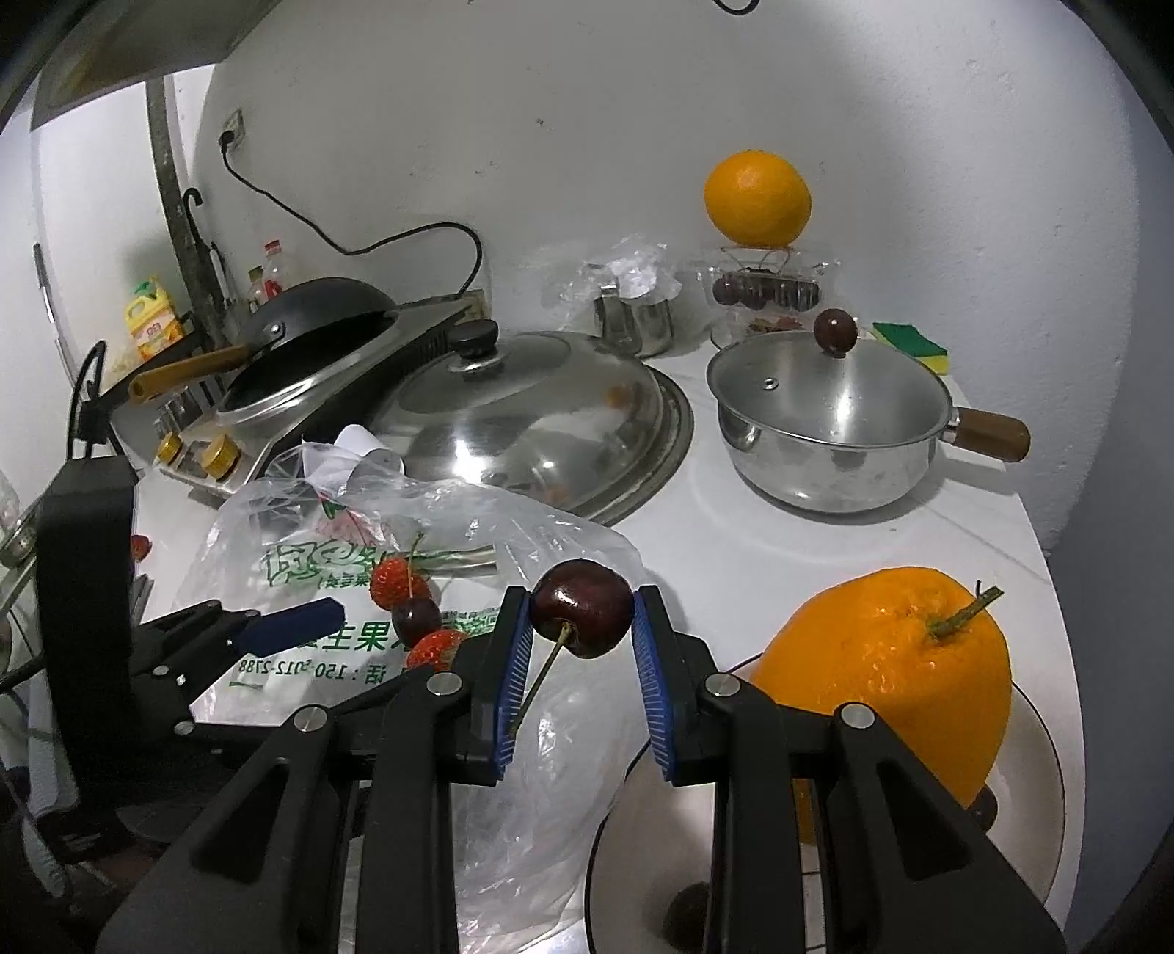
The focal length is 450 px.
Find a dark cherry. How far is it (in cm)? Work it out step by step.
Location: (585, 594)
Opposite edges: (538, 581), (626, 631)
Apparent size = √((626 - 538)² + (631 - 581)²) = 101 px
True size ≈ 2.6 cm
Depth = focal length · true size / apparent size = 450 · 2.6 / 101 = 11.6 cm
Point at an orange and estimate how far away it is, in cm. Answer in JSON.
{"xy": [756, 197], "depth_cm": 28.7}
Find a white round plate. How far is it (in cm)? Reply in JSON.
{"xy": [654, 839], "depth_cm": 12.2}
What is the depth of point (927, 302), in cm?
38.2
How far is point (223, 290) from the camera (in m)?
0.805
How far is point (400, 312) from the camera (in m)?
0.540
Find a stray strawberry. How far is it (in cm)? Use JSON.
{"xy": [438, 647], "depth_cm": 19.0}
